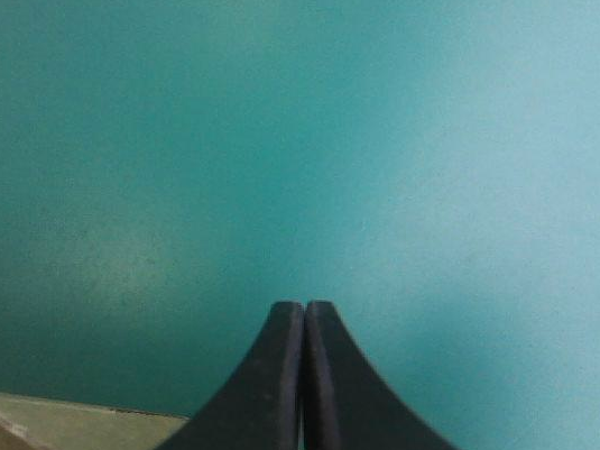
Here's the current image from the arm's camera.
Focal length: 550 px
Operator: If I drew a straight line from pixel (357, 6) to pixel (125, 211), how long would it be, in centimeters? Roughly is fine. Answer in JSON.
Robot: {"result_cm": 17}
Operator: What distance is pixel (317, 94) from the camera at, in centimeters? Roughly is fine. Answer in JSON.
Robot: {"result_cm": 29}
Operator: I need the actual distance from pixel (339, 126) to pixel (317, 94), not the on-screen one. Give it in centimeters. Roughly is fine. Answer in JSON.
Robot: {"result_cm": 2}
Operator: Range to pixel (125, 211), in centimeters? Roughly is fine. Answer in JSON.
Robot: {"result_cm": 31}
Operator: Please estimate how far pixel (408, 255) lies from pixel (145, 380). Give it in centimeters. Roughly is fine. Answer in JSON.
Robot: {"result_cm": 15}
